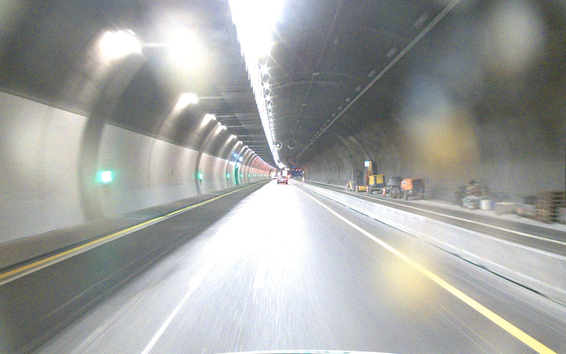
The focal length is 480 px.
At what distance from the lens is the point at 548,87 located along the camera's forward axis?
17.4 meters

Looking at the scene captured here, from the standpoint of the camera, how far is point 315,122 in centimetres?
6061

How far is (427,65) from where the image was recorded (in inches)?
937

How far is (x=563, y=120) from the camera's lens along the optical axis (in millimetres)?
17698

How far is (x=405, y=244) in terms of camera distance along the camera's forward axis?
10.7 m

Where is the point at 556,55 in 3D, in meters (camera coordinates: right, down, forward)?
(8.91, -3.74, 15.76)

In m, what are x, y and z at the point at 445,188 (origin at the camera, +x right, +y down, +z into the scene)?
(10.30, 0.87, 31.00)

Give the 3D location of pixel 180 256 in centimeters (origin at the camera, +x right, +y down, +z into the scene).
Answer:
(-202, 149, 901)

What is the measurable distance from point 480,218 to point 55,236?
1421 cm

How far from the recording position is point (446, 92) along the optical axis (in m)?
25.2

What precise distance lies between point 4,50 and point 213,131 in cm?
2540

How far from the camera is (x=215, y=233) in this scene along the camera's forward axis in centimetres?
1240

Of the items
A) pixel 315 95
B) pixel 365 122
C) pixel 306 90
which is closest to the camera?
pixel 306 90

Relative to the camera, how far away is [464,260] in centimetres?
887

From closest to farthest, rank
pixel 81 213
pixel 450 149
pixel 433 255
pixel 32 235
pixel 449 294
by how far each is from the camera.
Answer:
pixel 449 294 → pixel 433 255 → pixel 32 235 → pixel 81 213 → pixel 450 149

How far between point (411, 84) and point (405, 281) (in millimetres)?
22422

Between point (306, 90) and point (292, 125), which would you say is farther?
point (292, 125)

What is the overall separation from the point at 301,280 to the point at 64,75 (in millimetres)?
8250

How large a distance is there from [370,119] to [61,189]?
32661 millimetres

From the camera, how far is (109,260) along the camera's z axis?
8340mm

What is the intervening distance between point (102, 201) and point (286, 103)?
1235 inches

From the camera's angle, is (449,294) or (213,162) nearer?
(449,294)

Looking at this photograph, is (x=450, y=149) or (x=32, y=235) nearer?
(x=32, y=235)
